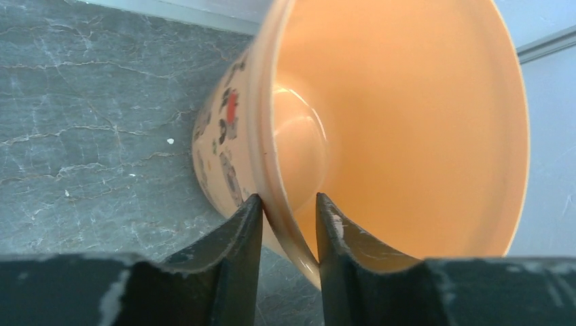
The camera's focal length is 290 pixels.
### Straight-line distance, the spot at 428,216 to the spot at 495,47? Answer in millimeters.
Around 134 millimeters, point to point.

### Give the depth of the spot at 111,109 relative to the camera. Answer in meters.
Roughly 0.311 meters.

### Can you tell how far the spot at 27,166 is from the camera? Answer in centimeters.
Approximately 27.2 centimeters.

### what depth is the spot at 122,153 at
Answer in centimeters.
Its depth is about 31.2 centimeters.

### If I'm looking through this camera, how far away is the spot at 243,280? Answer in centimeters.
Estimated at 7.6 centimeters.

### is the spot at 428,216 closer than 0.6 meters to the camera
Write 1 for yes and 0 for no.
1

